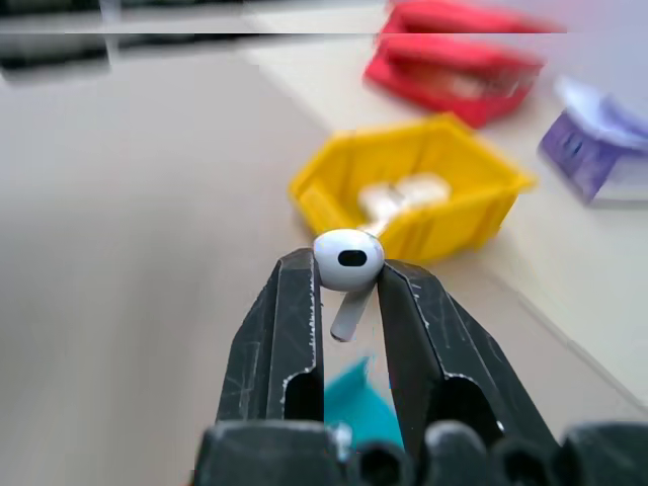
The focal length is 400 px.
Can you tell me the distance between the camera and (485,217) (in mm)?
328

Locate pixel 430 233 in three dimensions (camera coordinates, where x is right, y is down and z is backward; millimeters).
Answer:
(84, -7, -300)

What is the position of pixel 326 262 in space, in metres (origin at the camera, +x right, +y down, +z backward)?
(0.002, 0.005, -0.096)

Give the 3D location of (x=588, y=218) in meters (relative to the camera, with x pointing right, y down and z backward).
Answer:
(0.289, -0.026, -0.425)

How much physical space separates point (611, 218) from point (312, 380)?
491 millimetres

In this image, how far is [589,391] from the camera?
275mm

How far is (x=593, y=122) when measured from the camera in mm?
446

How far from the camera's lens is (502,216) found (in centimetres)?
33.1

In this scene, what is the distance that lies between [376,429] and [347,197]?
20.8cm

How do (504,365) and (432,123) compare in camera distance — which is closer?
(504,365)

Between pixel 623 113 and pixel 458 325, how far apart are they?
54.4 centimetres

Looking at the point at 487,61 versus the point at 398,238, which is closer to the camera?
the point at 398,238

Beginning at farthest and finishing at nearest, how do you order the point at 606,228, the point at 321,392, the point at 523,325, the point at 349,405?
the point at 606,228, the point at 523,325, the point at 349,405, the point at 321,392

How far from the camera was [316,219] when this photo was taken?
317 millimetres

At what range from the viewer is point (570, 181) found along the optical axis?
46.5 cm

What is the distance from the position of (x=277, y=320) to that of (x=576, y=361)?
1.011 feet

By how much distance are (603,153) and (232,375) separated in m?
0.501

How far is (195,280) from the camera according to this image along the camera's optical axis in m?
0.298

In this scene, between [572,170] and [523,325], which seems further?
[572,170]

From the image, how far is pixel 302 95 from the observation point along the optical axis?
53.3 cm

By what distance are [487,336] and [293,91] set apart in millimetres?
526

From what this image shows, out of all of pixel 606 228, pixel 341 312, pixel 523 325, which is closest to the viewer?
pixel 341 312

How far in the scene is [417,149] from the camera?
0.390 m
